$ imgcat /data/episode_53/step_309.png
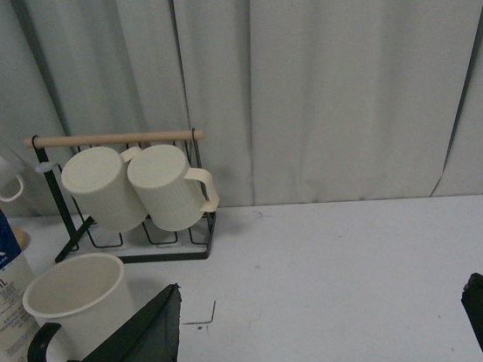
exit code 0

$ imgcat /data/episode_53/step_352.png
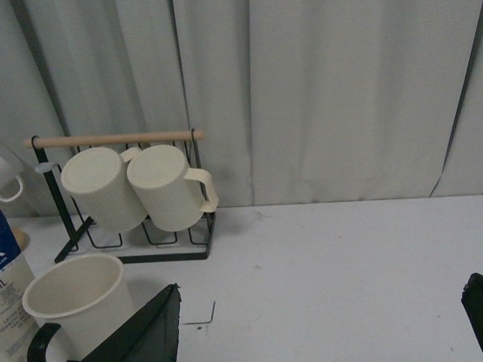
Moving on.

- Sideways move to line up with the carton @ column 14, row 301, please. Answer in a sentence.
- Centering the tool tip on the carton @ column 14, row 301 calls for a sideways translation of 10.7 inches left.
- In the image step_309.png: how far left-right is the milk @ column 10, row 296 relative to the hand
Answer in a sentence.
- The lateral offset of the milk @ column 10, row 296 from the gripper fingertips is 10.8 inches left.
